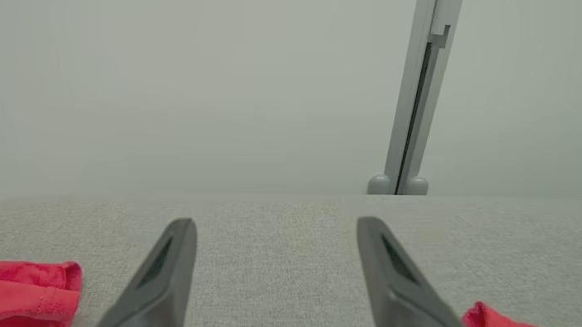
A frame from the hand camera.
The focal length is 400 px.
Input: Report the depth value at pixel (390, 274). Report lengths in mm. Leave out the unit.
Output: 83
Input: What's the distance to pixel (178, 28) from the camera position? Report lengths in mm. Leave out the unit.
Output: 641
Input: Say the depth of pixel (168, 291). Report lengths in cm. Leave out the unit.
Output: 7.7
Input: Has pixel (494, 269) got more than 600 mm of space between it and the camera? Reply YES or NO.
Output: NO
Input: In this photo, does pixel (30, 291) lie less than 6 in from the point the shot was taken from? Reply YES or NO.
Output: NO
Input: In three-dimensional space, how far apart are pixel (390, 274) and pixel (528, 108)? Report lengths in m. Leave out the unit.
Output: 0.760
